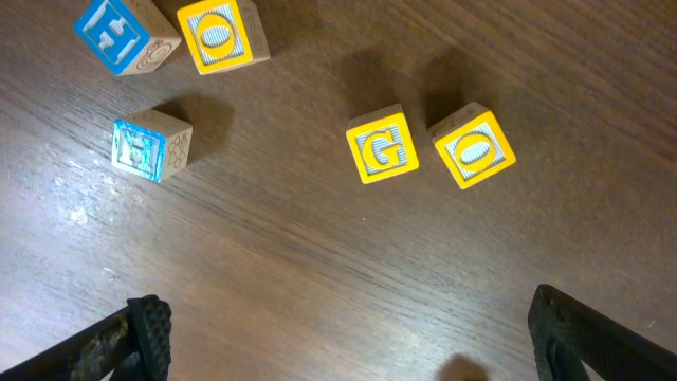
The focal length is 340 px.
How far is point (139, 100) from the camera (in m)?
0.21
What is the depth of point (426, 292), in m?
0.24
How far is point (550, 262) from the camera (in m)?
0.22
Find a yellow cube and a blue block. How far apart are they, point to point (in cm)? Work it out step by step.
Yellow cube: at (469, 138), depth ~ 16.7 cm
Blue block: at (109, 28), depth ~ 16.6 cm
Difference in the image plane ~ 18.4 cm
Depth difference = 16.7 - 16.6 = 0.1 cm
Straight-line distance = sqrt(difference in the image plane**2 + depth difference**2) = sqrt(18.4**2 + 0.1**2) = 18.4 cm
